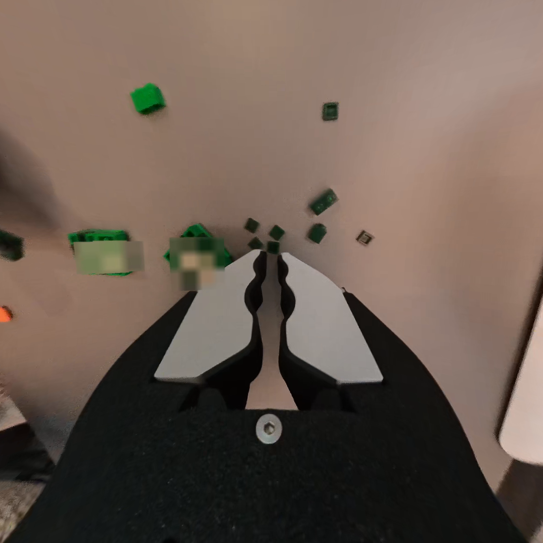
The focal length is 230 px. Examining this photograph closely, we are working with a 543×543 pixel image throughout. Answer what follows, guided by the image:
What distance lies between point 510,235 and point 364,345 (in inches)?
5.35

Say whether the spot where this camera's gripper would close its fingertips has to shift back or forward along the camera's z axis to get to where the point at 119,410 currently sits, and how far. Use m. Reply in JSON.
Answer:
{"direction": "back", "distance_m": 0.088}

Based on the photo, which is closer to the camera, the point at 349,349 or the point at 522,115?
the point at 349,349

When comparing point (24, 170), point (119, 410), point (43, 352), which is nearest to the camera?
point (119, 410)

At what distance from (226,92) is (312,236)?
98 mm

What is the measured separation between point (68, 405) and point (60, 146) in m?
0.303

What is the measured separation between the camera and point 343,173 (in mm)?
138

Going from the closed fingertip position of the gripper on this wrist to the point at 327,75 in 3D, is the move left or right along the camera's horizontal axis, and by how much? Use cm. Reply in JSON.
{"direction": "right", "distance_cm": 3.0}

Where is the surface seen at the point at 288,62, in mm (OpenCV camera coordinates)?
(9, -113, 123)

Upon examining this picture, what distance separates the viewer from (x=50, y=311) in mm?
227

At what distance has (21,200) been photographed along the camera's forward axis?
0.185m

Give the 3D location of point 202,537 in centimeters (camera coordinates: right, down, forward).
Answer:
(-1.1, 4.2, 3.6)

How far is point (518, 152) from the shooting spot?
120mm

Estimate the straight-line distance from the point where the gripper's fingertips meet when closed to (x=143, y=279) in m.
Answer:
0.121

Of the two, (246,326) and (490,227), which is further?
(490,227)

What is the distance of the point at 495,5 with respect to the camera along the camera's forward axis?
102 mm

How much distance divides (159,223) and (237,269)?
99mm

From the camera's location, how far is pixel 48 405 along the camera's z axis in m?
0.293

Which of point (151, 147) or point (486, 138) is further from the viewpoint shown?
point (151, 147)

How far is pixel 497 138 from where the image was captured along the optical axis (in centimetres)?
11.9

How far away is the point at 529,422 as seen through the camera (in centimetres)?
17.6

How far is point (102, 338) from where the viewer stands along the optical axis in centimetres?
22.9

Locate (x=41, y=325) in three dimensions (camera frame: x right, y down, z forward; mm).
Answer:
(-239, 56, 237)

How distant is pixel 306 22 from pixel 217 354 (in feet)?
0.533

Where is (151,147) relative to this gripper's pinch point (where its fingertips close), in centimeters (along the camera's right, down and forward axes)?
(-8.1, -7.3, 0.9)

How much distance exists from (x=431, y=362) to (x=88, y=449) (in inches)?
8.26

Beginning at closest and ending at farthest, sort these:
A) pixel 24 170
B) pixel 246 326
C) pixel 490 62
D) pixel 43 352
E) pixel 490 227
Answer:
1. pixel 246 326
2. pixel 490 62
3. pixel 490 227
4. pixel 24 170
5. pixel 43 352
